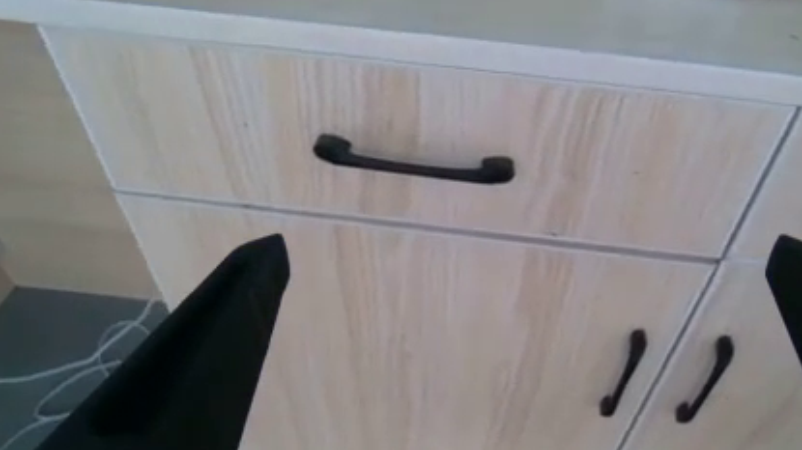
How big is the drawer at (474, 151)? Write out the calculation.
True size: about 43.3 cm
Endpoints: (79, 107), (755, 183)
Size in pixels = sqrt((755 - 79)^2 + (183 - 107)^2) = 680 px
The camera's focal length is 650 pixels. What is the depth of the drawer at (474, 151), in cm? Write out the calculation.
Depth = focal length * true size / size in pixels = 650 * 43.3 / 680 = 41.4 cm
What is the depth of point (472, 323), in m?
0.549
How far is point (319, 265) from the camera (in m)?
0.512
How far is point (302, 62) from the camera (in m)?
0.375
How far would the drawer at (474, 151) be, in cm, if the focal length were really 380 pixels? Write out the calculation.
Depth = focal length * true size / size in pixels = 380 * 43.3 / 680 = 24.2 cm
